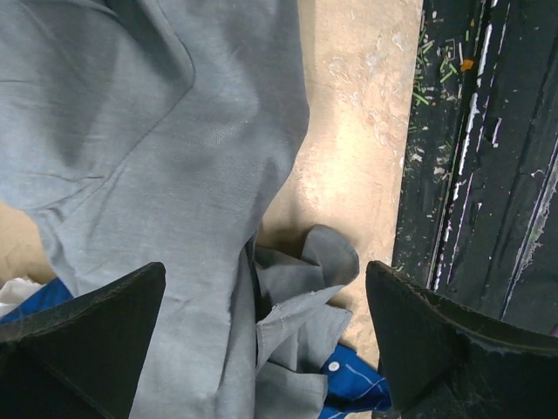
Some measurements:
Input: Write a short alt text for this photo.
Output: Gripper above crumpled grey clothing
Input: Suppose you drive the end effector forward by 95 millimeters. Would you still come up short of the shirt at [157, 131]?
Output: No.
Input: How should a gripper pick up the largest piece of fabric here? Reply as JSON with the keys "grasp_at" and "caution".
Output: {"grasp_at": "a raised fold or loose edge of the cloth", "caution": "lift slowly so it doesn't drag the other fabric along with it"}
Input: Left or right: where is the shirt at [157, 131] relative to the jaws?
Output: Left.
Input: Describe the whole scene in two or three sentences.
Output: Two dark gripper fingers reach in from the lower corners over a pile of crumpled grey fabric, with bits of bright blue and white cloth showing near the bottom. The fabric lies on a worn, light tan surface. Along the right side is a dark, scuffed strip with pale streaks and scattered bits of debris.
